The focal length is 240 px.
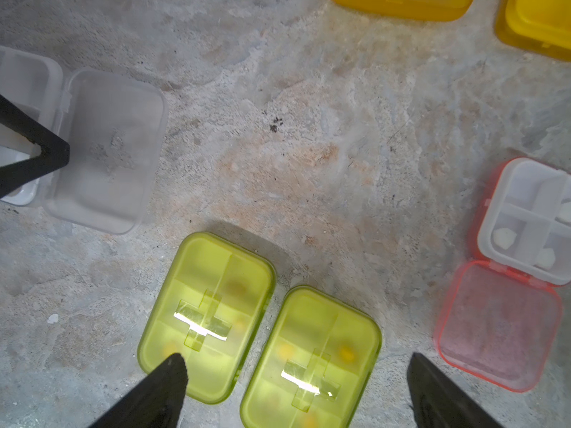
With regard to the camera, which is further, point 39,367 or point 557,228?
point 39,367

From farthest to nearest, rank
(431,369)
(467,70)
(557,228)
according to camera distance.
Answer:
(467,70)
(557,228)
(431,369)

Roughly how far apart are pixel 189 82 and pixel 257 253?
0.441 ft

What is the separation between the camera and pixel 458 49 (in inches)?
7.25

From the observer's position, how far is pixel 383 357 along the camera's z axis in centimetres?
17.0

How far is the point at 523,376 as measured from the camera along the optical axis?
0.534 ft

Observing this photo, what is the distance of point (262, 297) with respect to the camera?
0.161 metres

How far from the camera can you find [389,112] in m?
0.183

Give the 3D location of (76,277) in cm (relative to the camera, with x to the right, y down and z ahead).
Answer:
(-16.0, 4.6, 18.7)

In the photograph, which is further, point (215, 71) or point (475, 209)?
point (215, 71)

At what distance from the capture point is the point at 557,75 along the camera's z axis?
17.9cm

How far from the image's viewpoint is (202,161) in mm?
189

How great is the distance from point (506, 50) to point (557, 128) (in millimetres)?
66

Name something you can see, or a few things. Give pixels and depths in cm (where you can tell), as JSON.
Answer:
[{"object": "clear pillbox", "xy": [109, 148]}, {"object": "pink pillbox", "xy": [542, 218], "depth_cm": 15.5}]

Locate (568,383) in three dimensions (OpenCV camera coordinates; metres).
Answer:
(0.205, 0.114, 0.162)

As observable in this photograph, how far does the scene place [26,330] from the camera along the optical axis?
0.611ft

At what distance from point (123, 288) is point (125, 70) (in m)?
0.159

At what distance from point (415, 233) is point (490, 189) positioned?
0.201ft
